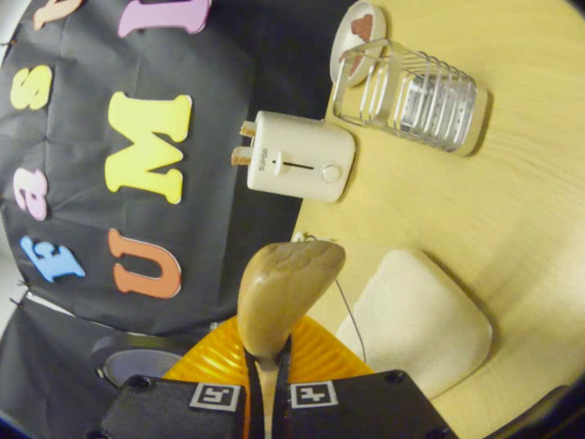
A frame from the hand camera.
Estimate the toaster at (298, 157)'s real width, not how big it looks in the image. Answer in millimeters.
162 millimetres
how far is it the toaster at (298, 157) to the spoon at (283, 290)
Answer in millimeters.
319 millimetres
